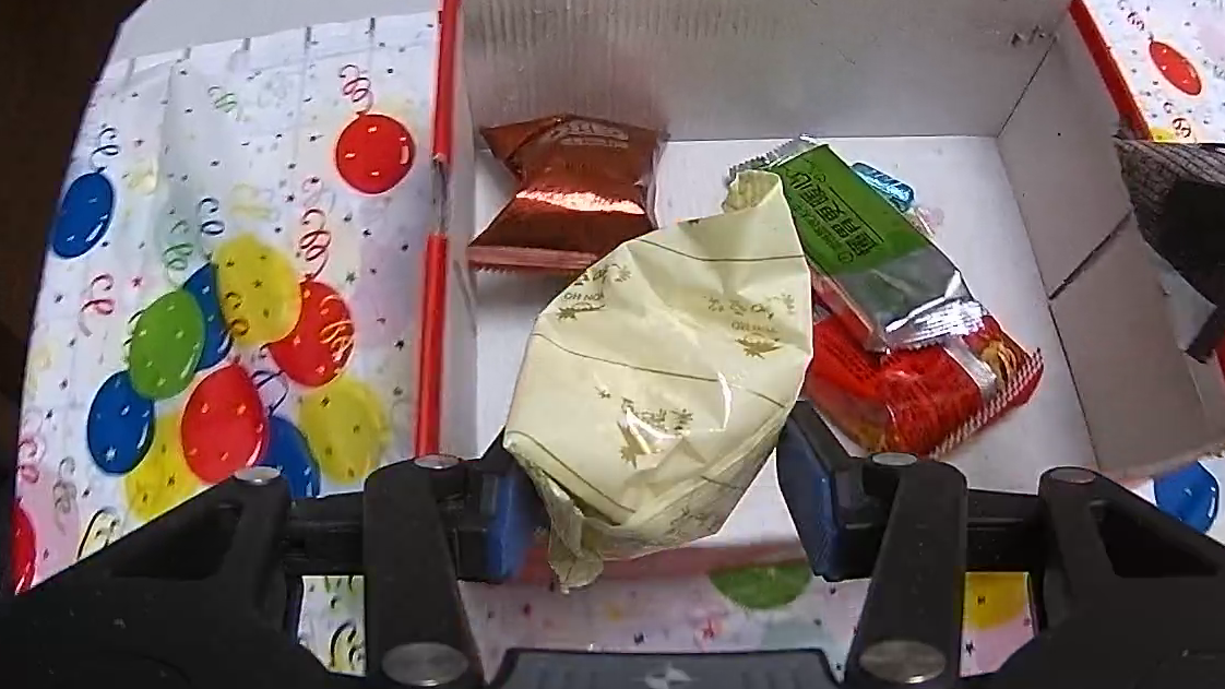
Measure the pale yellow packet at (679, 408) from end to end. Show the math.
True size ~ 5.2 cm
Edges: (616, 250), (725, 522)
Size in pixels = sqrt((725 - 616)**2 + (522 - 250)**2) = 293 px
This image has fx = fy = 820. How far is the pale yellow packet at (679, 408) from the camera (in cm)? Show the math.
Depth = focal length * true size / size in pixels = 820 * 5.2 / 293 = 14.6 cm
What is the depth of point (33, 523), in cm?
26.6
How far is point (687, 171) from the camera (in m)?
0.392
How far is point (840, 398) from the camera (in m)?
0.318
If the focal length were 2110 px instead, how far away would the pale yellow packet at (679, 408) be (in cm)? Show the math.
Depth = focal length * true size / size in pixels = 2110 * 5.2 / 293 = 37.4 cm
